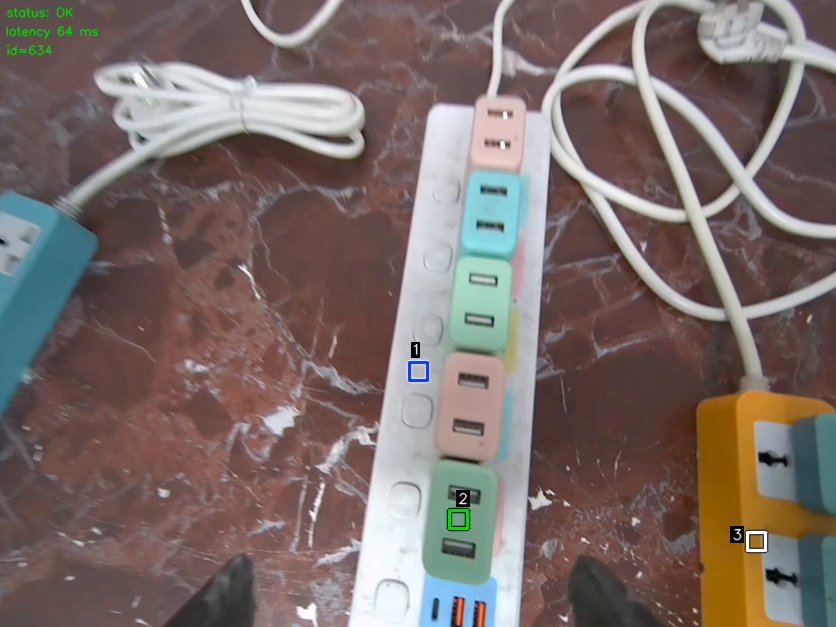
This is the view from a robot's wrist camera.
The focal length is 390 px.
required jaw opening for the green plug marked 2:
2.6 centimetres
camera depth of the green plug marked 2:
14.9 centimetres
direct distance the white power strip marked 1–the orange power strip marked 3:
17.5 centimetres
